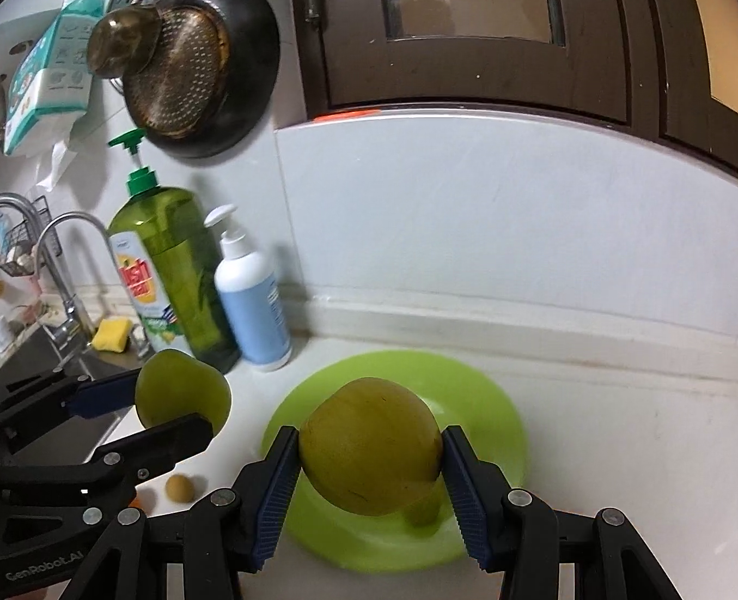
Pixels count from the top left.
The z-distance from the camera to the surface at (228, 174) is 349 mm.
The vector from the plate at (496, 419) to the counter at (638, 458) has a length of 155 mm.
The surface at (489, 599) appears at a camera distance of 145 mm.
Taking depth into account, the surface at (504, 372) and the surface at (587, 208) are 191 mm apart.
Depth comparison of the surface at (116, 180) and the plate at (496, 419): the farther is the surface at (116, 180).
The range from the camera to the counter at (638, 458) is 212 mm.
